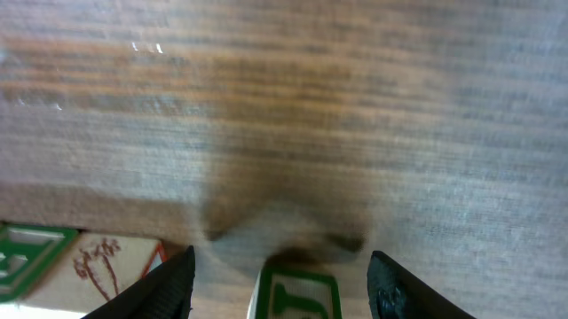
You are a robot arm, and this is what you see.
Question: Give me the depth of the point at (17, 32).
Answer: About 6.9 centimeters from the camera.

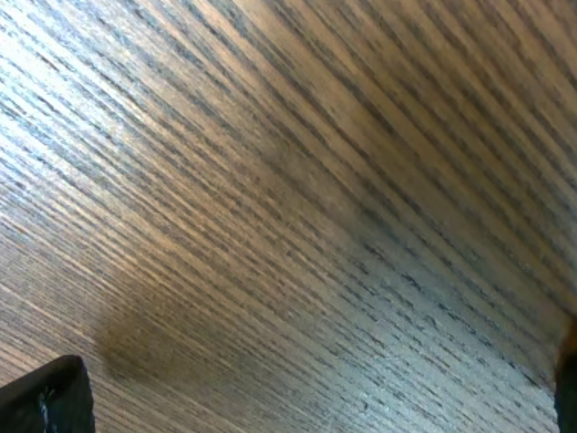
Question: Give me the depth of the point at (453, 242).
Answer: About 8.4 centimeters from the camera.

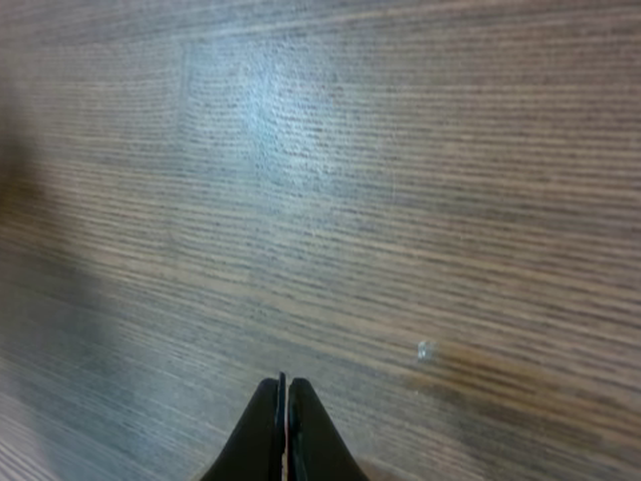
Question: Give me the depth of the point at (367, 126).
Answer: About 13.6 centimeters from the camera.

